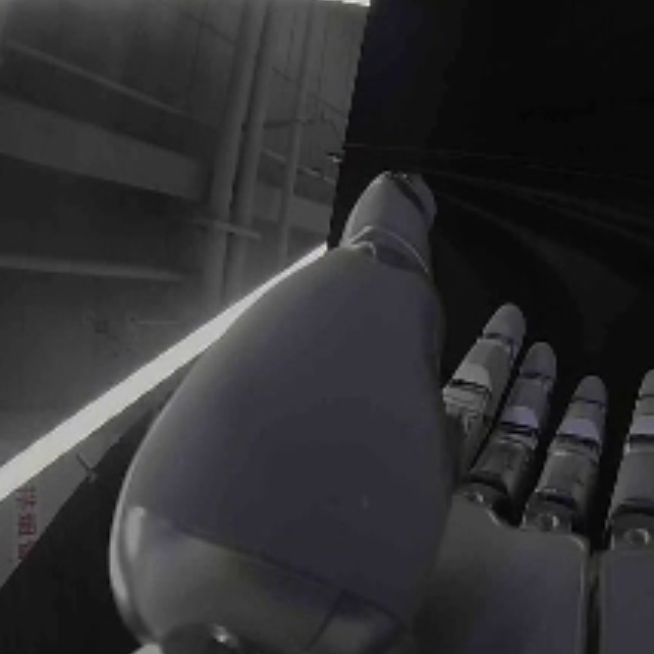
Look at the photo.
estimated depth of the point at x=108, y=191 (meters): 1.94
the point at x=224, y=288 camera range (meters): 2.19
the point at x=68, y=297 to the point at x=166, y=310 straight line (meters): 0.56
distance from the point at x=108, y=191 to the point at x=224, y=288 (meters): 0.74
